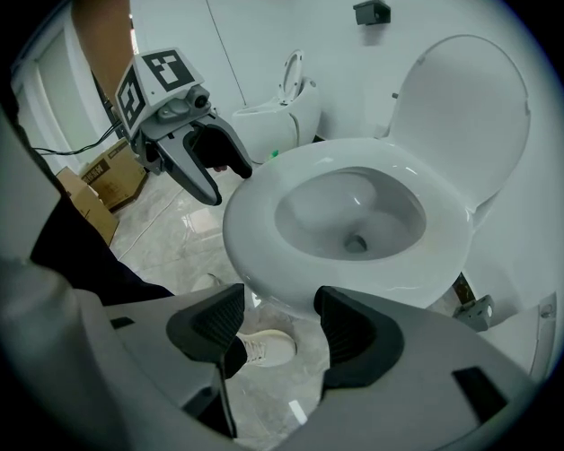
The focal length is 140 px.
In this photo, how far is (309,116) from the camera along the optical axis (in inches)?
29.63

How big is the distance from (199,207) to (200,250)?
0.313 metres

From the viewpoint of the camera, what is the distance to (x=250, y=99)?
1134 millimetres

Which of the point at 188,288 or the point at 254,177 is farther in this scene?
the point at 188,288

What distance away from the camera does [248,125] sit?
0.740 metres

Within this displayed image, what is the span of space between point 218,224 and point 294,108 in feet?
2.716

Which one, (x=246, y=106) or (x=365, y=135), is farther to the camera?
(x=246, y=106)

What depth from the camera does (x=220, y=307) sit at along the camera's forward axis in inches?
2.62

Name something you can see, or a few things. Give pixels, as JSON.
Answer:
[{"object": "seat ring", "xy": [261, 237]}]

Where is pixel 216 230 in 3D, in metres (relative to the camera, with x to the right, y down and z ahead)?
(-0.341, 0.029, 0.676)

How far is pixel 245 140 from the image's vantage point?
0.831 meters

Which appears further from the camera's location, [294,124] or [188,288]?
[294,124]

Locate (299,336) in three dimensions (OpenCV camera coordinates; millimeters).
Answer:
(61, 386, 397)

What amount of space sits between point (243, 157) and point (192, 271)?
0.610 metres

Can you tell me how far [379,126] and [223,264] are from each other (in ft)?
3.685

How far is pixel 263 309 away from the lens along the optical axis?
1.509 ft

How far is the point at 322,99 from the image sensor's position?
0.854 m

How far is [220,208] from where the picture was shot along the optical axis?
765 millimetres
